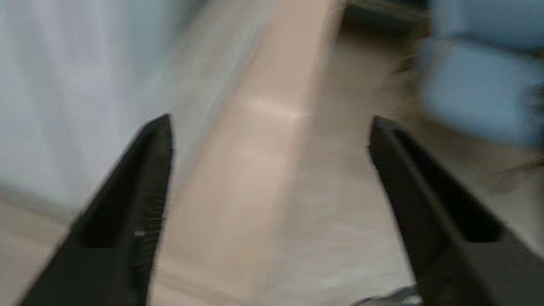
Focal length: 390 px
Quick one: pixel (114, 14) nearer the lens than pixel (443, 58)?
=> Yep.
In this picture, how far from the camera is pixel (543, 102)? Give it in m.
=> About 0.73 m.
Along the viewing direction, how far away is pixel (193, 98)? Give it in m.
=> About 0.38 m.
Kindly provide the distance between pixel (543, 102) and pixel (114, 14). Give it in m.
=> About 0.78 m.
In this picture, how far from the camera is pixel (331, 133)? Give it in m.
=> About 1.72 m.
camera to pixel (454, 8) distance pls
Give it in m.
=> About 1.50 m.
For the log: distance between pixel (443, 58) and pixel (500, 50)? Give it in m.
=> About 0.30 m.
